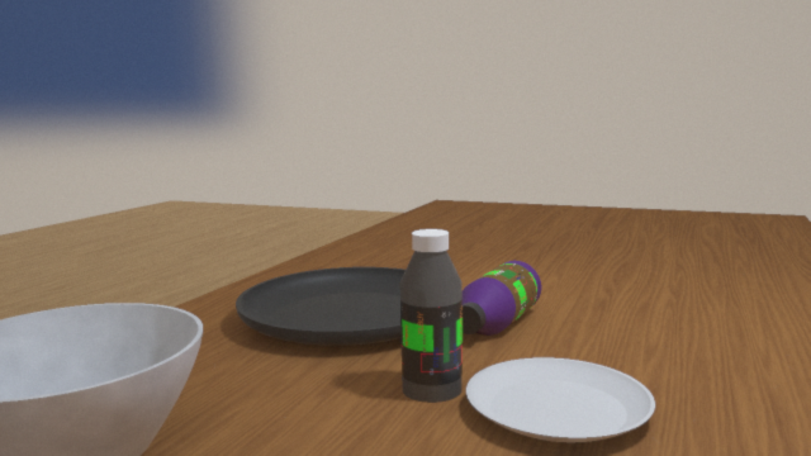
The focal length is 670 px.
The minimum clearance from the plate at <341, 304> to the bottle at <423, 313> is 6.3cm.
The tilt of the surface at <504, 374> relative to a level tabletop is 36 deg.
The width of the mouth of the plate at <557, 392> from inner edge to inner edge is 13.9cm.
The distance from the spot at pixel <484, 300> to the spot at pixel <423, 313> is 15.3cm.
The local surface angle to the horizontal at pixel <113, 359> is 61 deg.
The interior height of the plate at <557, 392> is 1.3cm.
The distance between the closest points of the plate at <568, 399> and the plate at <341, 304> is 10.6cm.
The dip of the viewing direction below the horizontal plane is 11 deg.
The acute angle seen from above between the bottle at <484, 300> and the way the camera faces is 30 deg.
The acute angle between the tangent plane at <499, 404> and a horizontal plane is 0 deg.
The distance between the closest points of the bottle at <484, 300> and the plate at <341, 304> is 0.4cm.
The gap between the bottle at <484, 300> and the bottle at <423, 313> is 7.5cm.
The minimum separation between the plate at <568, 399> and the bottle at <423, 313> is 1.0cm.
